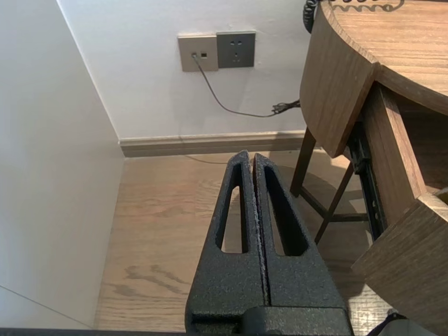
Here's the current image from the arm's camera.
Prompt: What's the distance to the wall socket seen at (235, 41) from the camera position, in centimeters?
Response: 64.3

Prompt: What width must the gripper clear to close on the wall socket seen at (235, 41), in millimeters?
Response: 82

